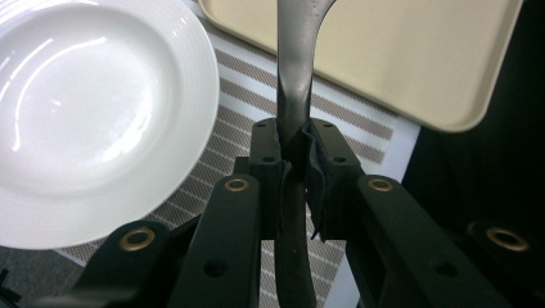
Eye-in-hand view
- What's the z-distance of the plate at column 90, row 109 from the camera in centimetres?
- Approximately 22.5 centimetres.
